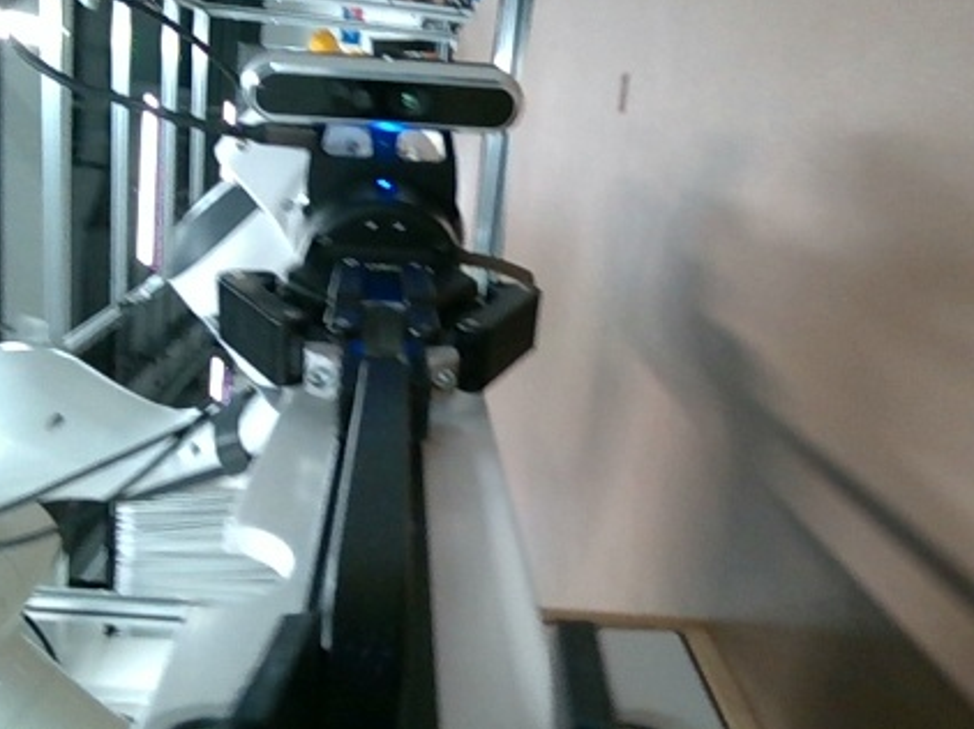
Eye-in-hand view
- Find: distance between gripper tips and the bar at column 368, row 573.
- About 2.6 cm
